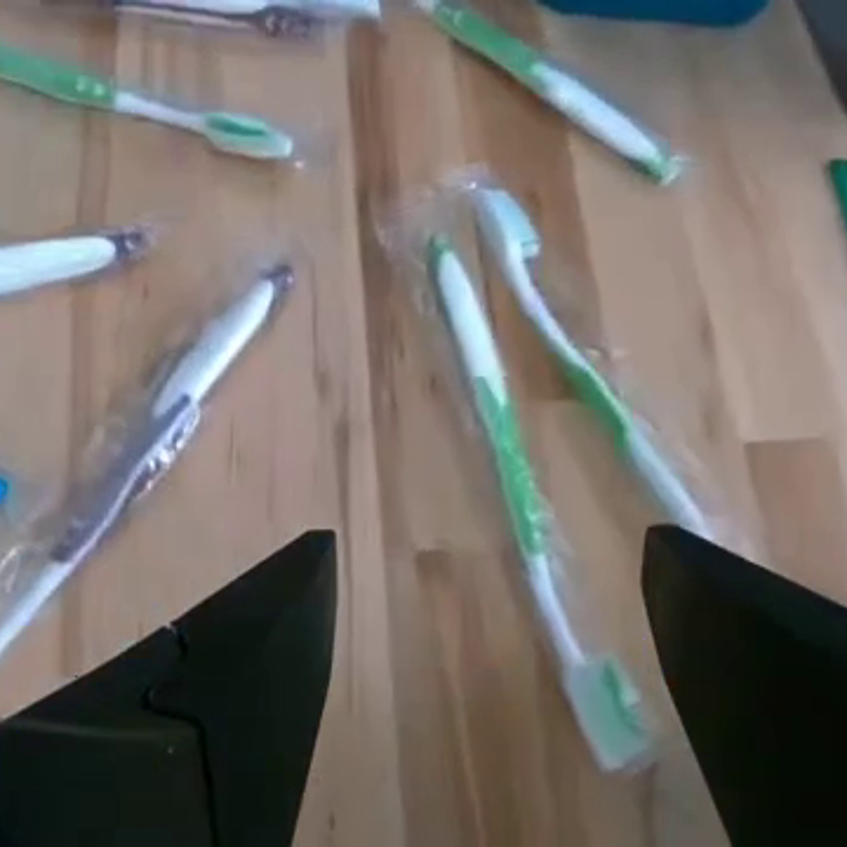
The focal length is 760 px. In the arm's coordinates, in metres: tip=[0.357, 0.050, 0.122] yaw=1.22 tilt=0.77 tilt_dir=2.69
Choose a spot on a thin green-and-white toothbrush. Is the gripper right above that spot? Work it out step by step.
Thin green-and-white toothbrush: at (514, 238)
Where the gripper would land: (421, 652)
Gap right in the picture ≈ 0.032 m
Gap up in the picture ≈ 0.145 m
Picture right, in the arm's axes = (cos(yaw), sin(yaw)) = (cos(1.22), sin(1.22)) = (0.344, 0.939)
Picture up, in the arm's axes = (-sin(yaw), cos(yaw)) = (-0.939, 0.344)
Move = gap right * picture right + gap up * picture up = 0.032 * (0.344, 0.939) + 0.145 * (-0.939, 0.344) = (-0.125, 0.080) m
Goal = tip + move = (0.357, 0.050) + (-0.125, 0.080) = (0.232, 0.130) m
Distance to move = sqrt((-0.125)^2 + 0.080^2) = 0.148 m
Lined up (within 0.02 m)? 0.148 >= 0.02, so no
